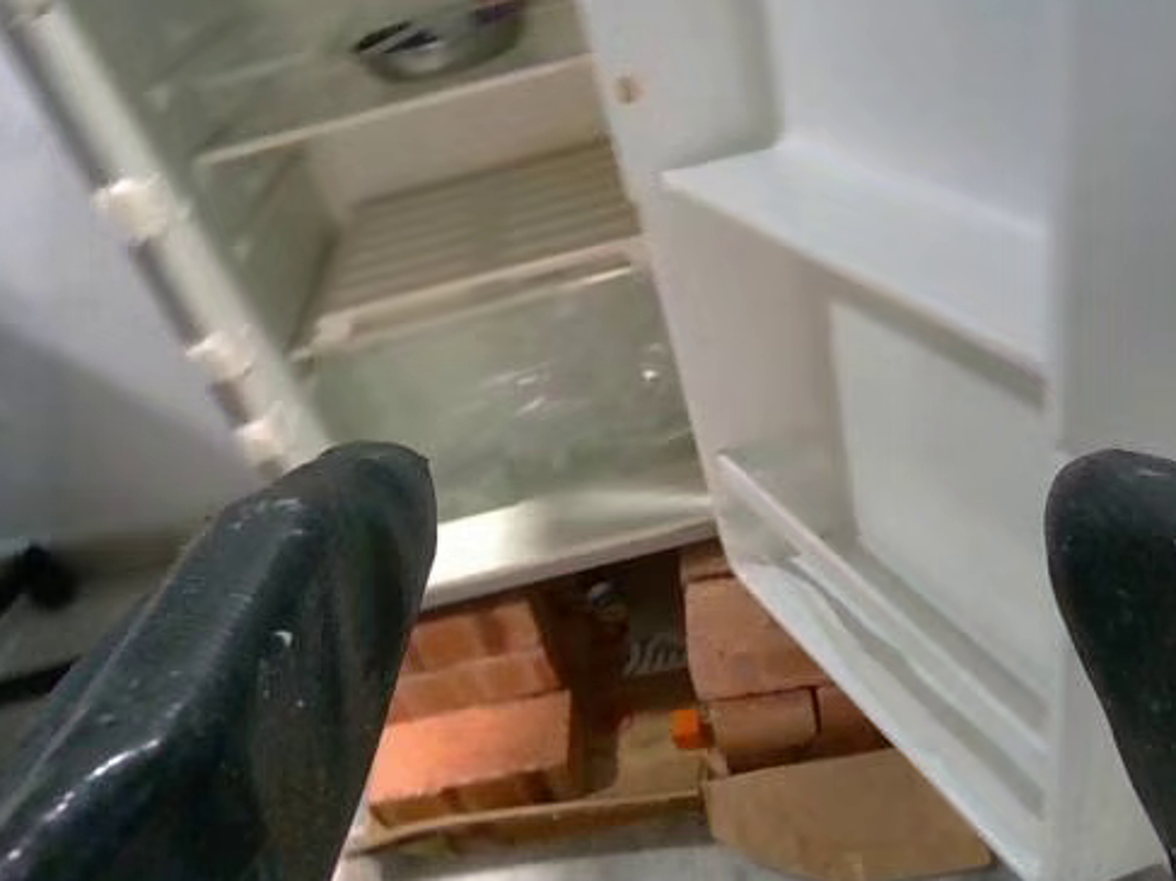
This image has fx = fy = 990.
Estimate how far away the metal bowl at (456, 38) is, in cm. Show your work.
Actual span ~ 13.3 cm
Endpoints: (363, 62), (522, 22)
Apparent span = sqrt((522 - 363)**2 + (62 - 22)**2) = 164 px
Depth = focal length * actual span / apparent span = 990 * 13.3 / 164 = 80.3 cm
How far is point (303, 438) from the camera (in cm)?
80.4
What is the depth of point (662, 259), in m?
0.61
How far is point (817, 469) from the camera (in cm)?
68.1
